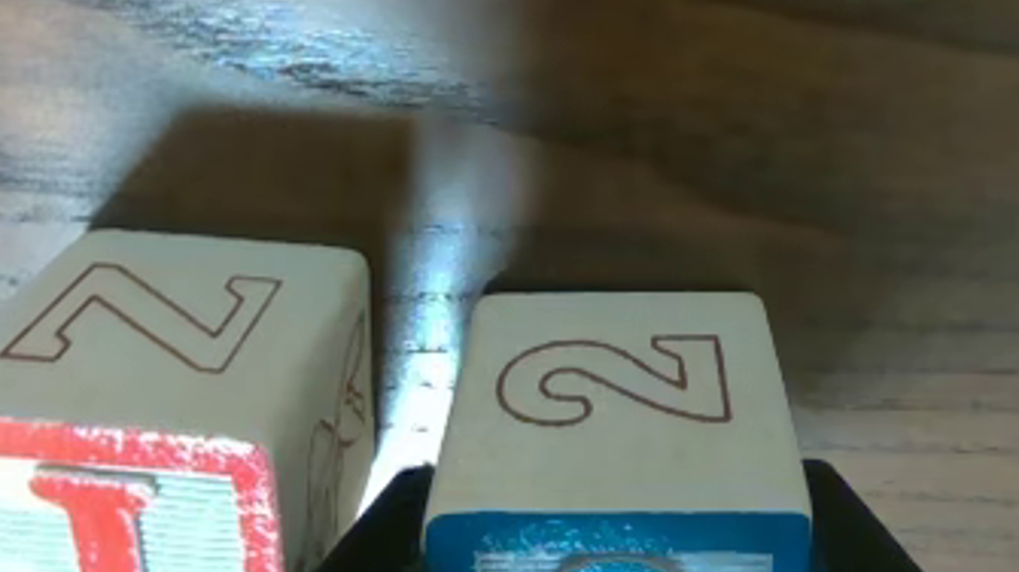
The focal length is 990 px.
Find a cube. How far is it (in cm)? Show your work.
Location: (619, 506)
Opposite edges: (427, 512), (807, 512)
Size in pixels = 807 - 427 = 380 px
Actual size ≈ 2.8 cm
Distance from the camera = focal length · actual size / size in pixels = 990 · 2.8 / 380 = 7.3 cm
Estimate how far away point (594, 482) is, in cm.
7.6
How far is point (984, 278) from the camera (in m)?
0.10
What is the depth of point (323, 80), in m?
0.09
